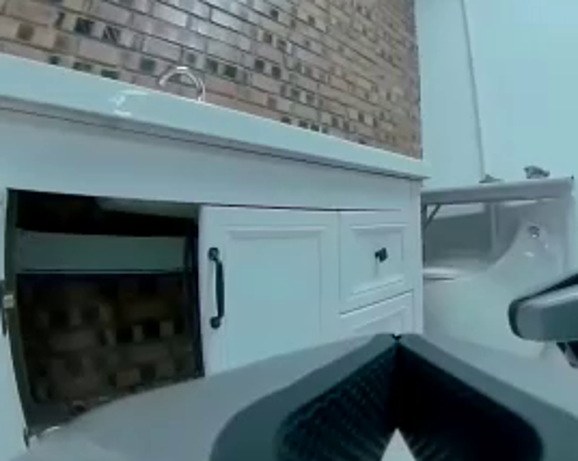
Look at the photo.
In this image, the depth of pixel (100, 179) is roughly 43.0 cm.
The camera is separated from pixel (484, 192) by 99.2 cm.
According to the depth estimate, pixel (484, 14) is 132.4 cm from the camera.
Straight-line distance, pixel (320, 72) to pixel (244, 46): 35.1 cm.
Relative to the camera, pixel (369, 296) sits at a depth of 76.7 cm.
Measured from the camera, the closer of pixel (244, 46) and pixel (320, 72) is pixel (244, 46).
